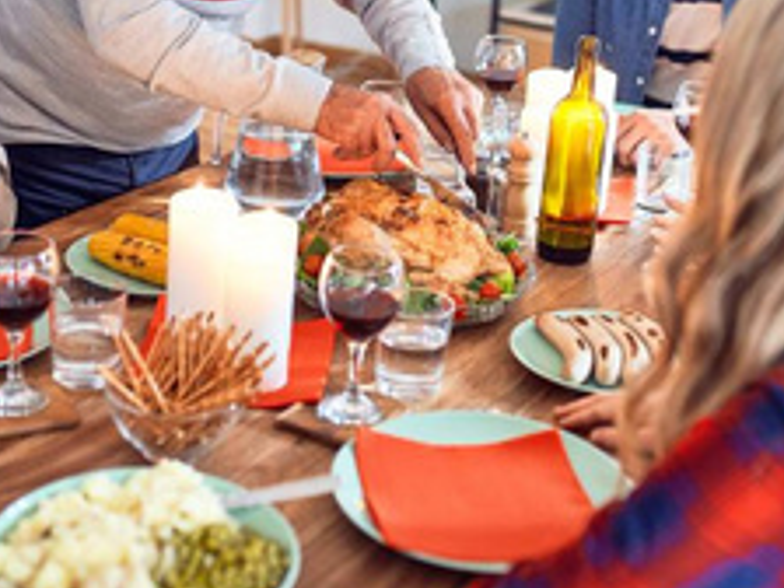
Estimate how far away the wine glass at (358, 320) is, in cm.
145.9
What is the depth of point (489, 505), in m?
1.35
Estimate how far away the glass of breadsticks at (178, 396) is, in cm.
139.0
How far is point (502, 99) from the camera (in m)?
2.37
